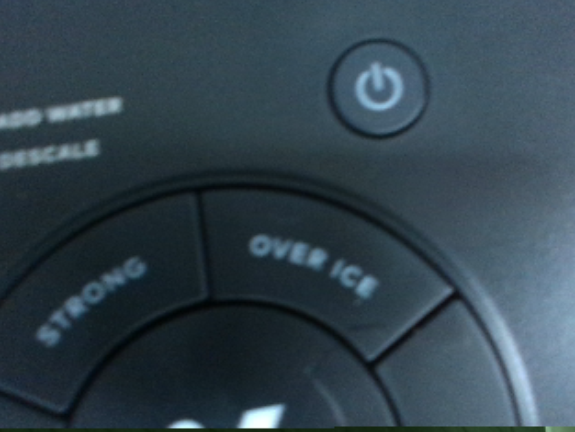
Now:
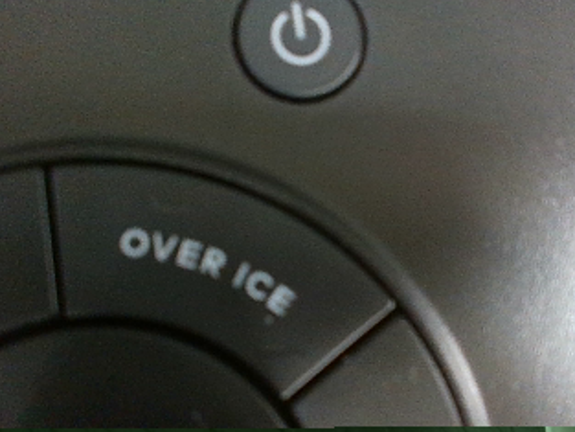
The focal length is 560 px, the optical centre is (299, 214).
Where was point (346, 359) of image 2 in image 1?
[416, 331]
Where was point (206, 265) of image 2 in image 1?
[311, 261]
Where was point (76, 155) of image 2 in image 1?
[216, 181]
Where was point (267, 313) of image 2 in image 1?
[356, 296]
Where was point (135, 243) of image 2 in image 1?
[260, 245]
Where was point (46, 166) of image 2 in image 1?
[197, 190]
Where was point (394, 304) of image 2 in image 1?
[452, 290]
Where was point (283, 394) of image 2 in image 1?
[369, 357]
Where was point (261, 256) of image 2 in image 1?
[353, 254]
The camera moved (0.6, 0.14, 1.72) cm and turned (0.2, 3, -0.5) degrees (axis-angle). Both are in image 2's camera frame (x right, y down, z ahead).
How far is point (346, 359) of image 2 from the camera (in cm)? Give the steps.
In image 1: (416, 331)
Lens distortion: small
Without the rotation = (416, 331) rotated by (-0.2, -3, 0.5) degrees = (385, 333)
Parallax in x = 385 - 346 = 39 px
Pixels from centre = 385 - 299 = 86 px
Depth = (focal length × move right - pixels from centre × move ahead) / parallax = (560 × 0.6 - 86 × 1.72) / 39 = (336 - 147.92) / 39 = 188.08 / 39 = 4.8 cm
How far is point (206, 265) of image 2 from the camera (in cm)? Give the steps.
In image 1: (311, 261)
Lens distortion: small
Without the rotation = (311, 261) rotated by (-0.2, -3, 0.5) degrees = (281, 263)
Parallax in x = 281 - 206 = 75 px
Pixels from centre = 281 - 299 = -18 px
Depth = (focal length × move right - pixels from centre × move ahead) / parallax = (560 × 0.6 - (-18) × 1.72) / 75 = (336 - (-30.96)) / 75 = 366.96 / 75 = 4.9 cm
